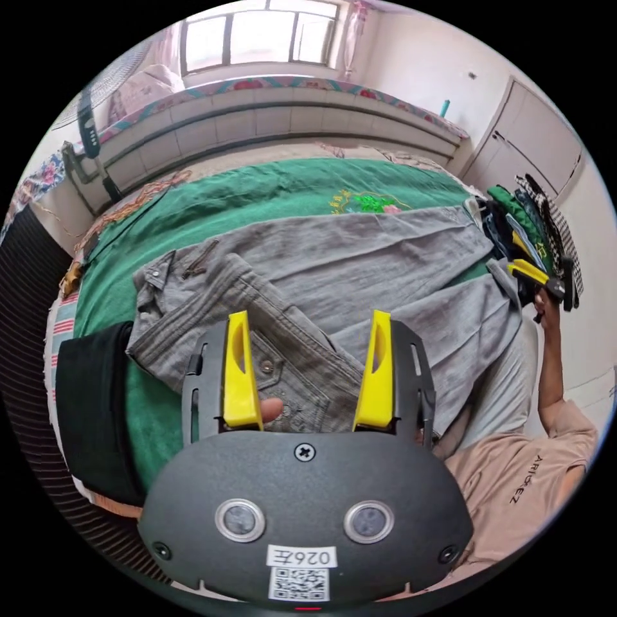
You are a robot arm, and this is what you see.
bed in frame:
yep
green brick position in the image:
can't see any green brick
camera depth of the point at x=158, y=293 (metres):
0.284
